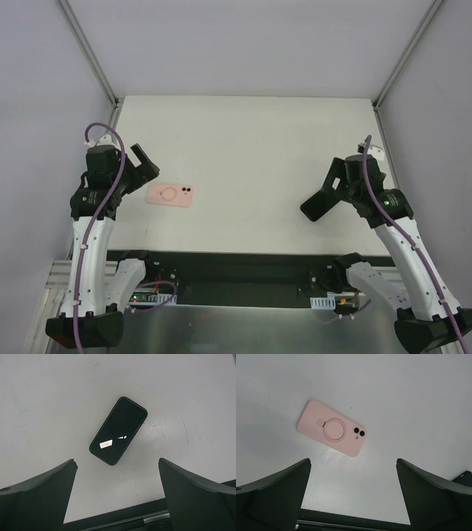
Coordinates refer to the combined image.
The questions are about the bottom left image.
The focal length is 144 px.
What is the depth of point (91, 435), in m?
0.342
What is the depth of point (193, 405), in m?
0.315
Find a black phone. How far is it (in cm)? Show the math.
Position in the image: (118, 431)
Edges: (100, 458), (135, 403)
Size in pixels = sqrt((135 - 100)^2 + (458 - 403)^2) = 65 px
True size ≈ 14.9 cm
Depth = focal length * true size / size in pixels = 144 * 14.9 / 65 = 33.0 cm
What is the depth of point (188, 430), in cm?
31.9
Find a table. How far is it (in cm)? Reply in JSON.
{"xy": [127, 481], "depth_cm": 34.1}
